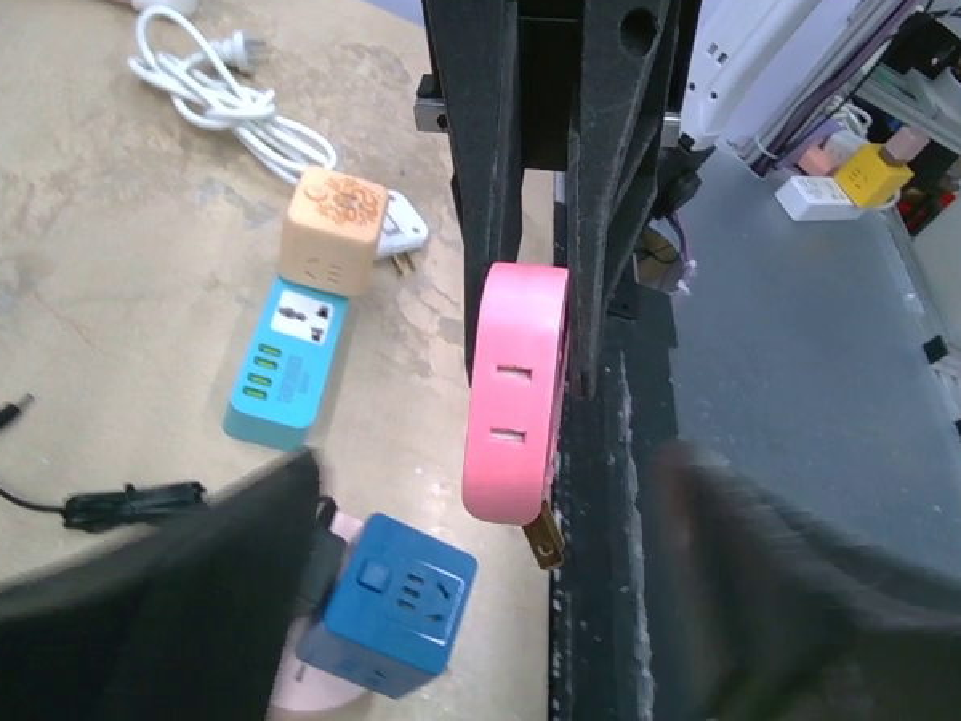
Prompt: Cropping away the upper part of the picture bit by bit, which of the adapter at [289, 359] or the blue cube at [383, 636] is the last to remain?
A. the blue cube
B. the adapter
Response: A. the blue cube

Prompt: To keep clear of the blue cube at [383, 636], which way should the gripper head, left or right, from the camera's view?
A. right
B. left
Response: A. right

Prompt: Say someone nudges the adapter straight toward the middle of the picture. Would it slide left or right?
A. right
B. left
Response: A. right

